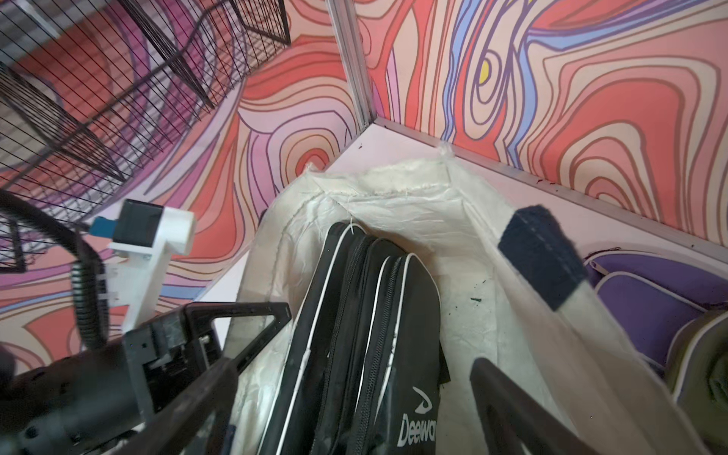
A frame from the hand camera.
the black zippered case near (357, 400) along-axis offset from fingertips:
60 mm
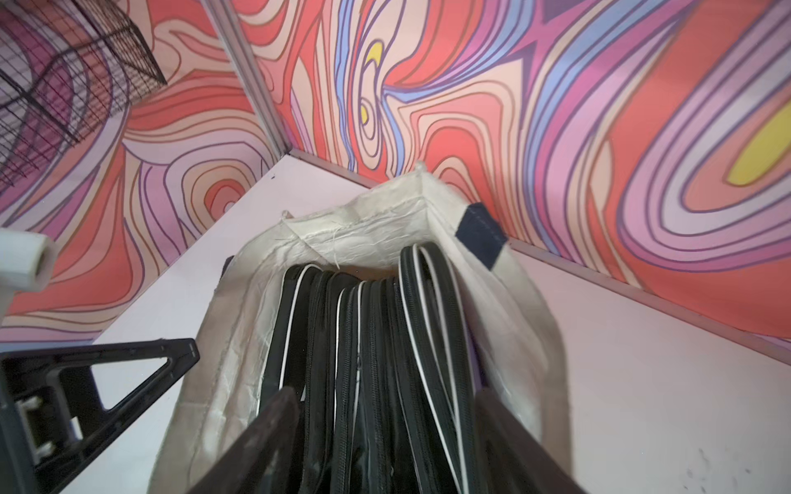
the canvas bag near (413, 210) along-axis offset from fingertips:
185 mm
